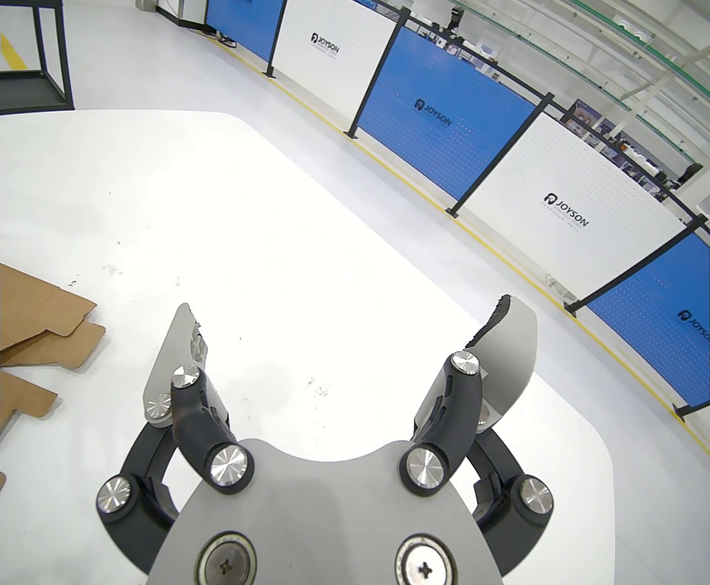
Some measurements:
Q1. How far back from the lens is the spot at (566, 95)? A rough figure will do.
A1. 339 centimetres

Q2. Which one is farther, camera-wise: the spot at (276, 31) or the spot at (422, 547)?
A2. the spot at (276, 31)

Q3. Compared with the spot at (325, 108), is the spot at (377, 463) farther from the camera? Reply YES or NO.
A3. NO

